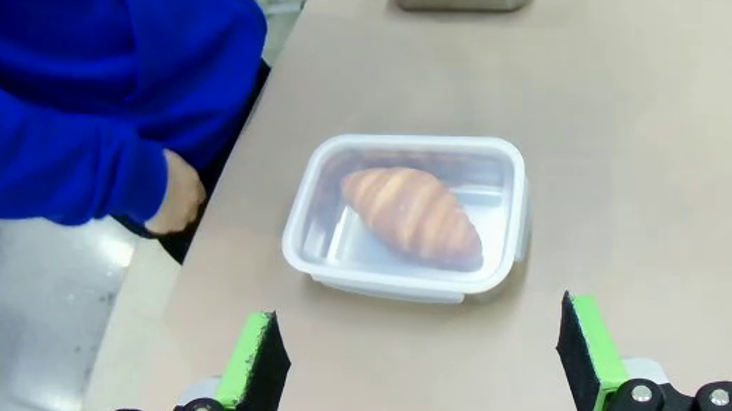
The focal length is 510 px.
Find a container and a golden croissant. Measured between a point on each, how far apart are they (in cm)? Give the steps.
Container: at (327, 242), depth ≈ 45.5 cm
Golden croissant: at (404, 204), depth ≈ 42.1 cm
Difference across the image ≈ 8.0 cm
Depth difference = 45.5 - 42.1 = 3.4 cm
Straight-line distance = √(difference across the image² + depth difference²) = √(8.0² + 3.4²) = 8.7 cm
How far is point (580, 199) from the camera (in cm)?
43.3
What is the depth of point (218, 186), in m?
0.54
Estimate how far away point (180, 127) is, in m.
0.51
